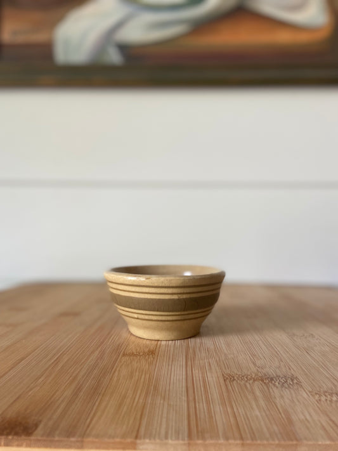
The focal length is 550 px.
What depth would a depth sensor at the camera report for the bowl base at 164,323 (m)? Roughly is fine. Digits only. 0.52
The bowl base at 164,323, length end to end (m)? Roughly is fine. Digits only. 0.07
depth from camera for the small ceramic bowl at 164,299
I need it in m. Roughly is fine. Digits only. 0.51
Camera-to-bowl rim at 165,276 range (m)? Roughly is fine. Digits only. 0.51
